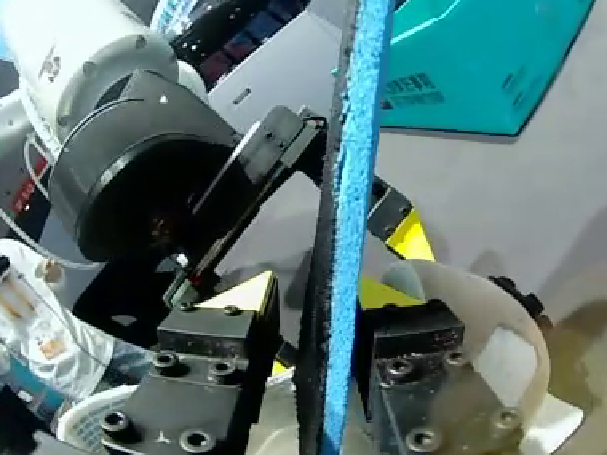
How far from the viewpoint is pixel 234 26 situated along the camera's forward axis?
241.1 centimetres

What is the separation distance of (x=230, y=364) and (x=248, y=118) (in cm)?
243.4

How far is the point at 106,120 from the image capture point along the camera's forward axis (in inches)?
3.99

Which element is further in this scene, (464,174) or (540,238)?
(464,174)

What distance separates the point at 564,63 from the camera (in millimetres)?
263

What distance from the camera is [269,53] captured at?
2224 millimetres

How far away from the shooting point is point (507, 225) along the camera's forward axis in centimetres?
22.9

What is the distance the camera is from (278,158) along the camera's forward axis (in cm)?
14.7

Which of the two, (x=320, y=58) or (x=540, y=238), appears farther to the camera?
(x=320, y=58)

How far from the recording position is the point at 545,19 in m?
0.245

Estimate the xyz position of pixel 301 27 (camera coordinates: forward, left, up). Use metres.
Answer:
(2.199, 0.024, 1.467)

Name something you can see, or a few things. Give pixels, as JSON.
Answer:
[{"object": "insole", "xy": [352, 104]}, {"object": "shoe", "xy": [497, 326]}]

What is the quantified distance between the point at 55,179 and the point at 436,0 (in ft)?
2.349

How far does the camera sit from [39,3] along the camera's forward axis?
0.145 metres

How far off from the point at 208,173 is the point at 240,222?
0.099ft

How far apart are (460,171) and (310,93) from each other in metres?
2.248

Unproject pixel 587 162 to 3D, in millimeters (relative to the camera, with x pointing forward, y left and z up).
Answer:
(188, -215, 35)

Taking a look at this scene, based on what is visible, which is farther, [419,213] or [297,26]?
[297,26]
